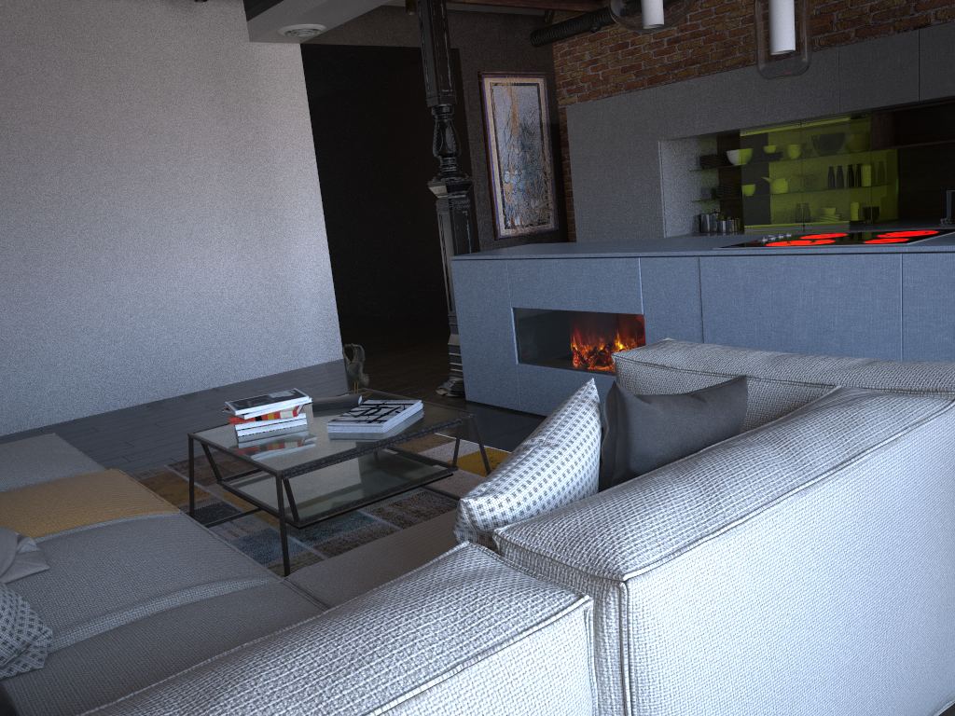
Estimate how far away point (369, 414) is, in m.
2.915
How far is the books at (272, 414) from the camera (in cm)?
302.7
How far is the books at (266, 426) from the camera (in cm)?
304.2
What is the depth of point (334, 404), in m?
3.212
